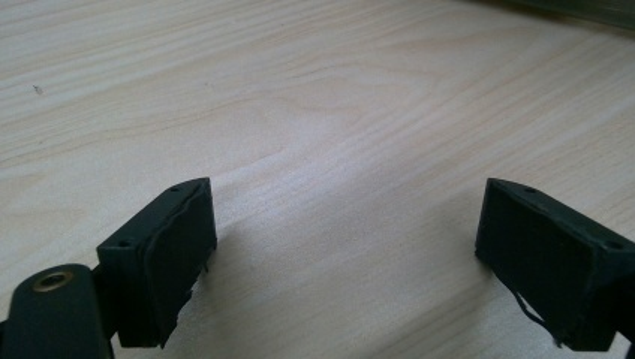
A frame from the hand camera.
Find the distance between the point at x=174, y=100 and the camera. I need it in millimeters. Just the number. 133
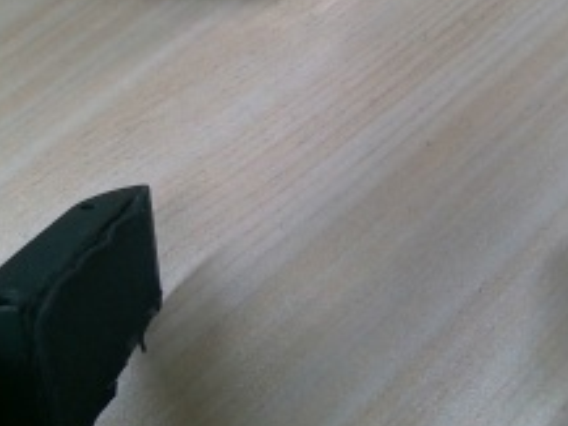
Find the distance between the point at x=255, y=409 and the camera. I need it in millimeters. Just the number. 98
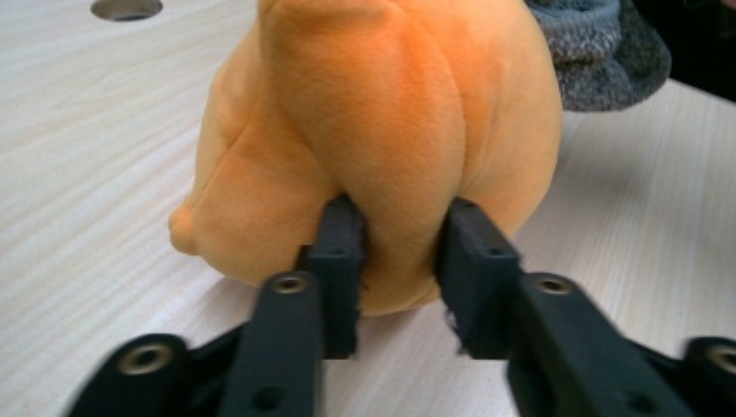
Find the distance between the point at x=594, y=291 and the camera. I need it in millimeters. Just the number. 176
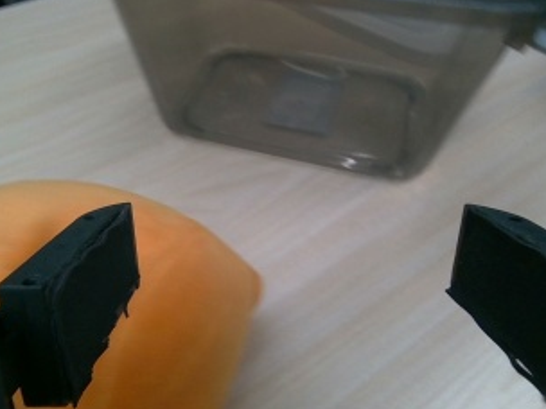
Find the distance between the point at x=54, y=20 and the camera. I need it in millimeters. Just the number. 392
